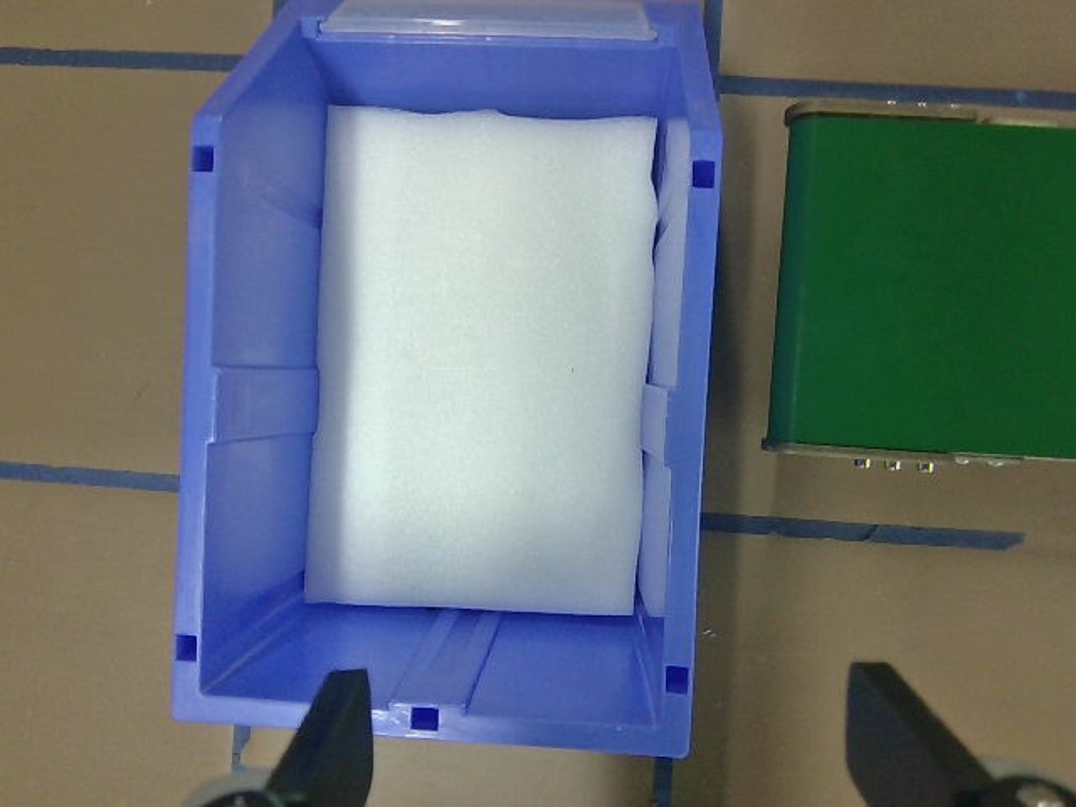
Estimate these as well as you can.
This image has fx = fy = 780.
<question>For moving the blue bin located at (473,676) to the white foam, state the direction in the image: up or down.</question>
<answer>Up.</answer>
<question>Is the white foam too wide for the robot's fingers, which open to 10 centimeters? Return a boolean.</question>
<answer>True</answer>
